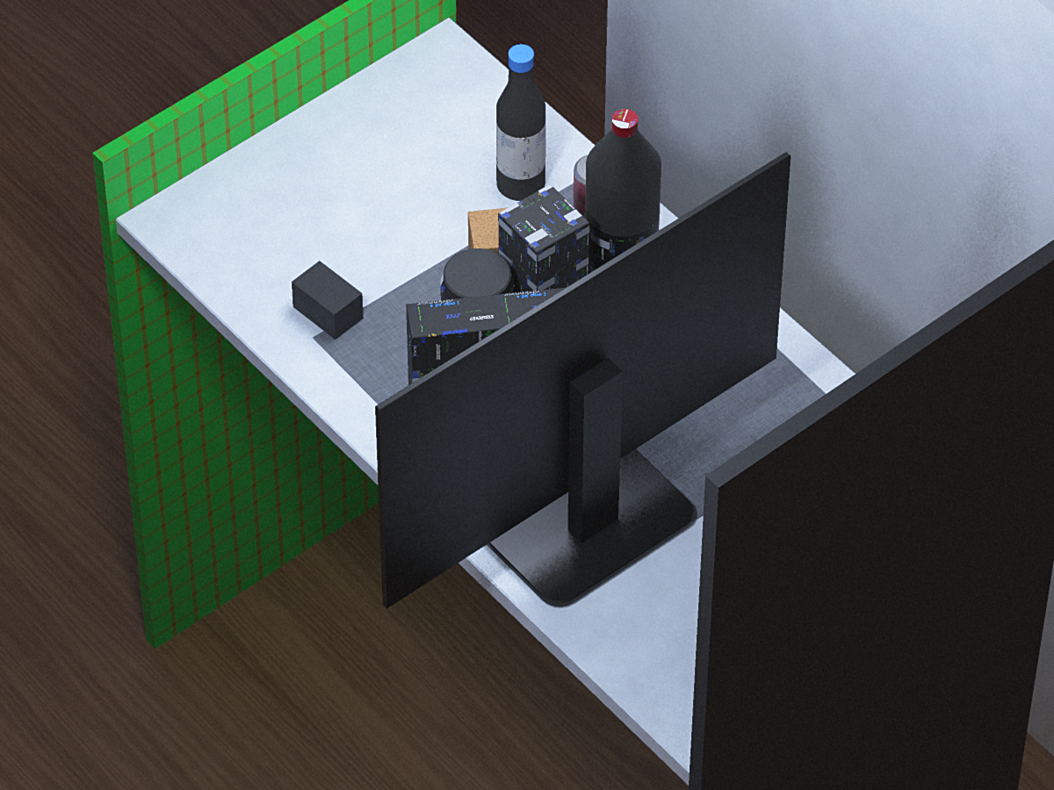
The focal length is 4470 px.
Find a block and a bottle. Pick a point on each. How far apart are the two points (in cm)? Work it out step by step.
Block: pixel (327, 299), depth ≈ 530.2 cm
Bottle: pixel (621, 190), depth ≈ 516.1 cm
Gap in the image plane ≈ 36.7 cm
Depth gap = 530.2 − 516.1 = 14.1 cm
Distance = √(gap in the image plane² + depth gap²) = √(36.7² + 14.1²) = 39.3 cm
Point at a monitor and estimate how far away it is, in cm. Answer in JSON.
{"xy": [582, 405], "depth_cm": 493.0}
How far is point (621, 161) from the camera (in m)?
5.147
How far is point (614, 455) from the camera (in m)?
5.042
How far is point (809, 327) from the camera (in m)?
5.948
